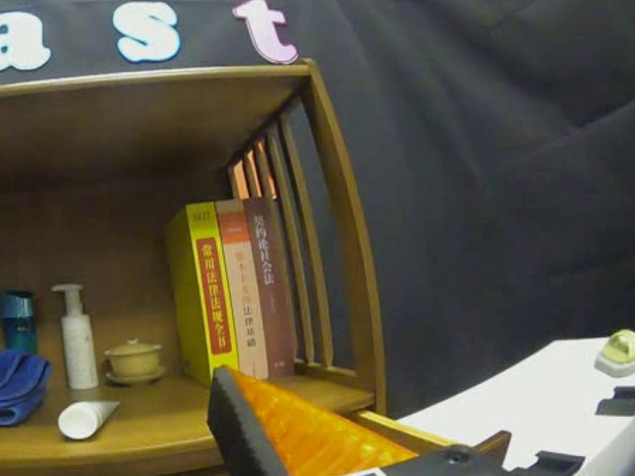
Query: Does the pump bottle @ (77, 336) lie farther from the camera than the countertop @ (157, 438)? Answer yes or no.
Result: yes
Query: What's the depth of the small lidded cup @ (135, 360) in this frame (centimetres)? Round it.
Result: The depth is 64 cm.
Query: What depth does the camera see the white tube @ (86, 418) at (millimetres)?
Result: About 401 mm from the camera.
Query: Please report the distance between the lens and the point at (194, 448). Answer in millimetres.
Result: Roughly 406 mm.
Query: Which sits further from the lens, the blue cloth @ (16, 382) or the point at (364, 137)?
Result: The point at (364, 137) lies farther out.
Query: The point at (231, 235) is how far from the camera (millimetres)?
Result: Looks like 622 mm.
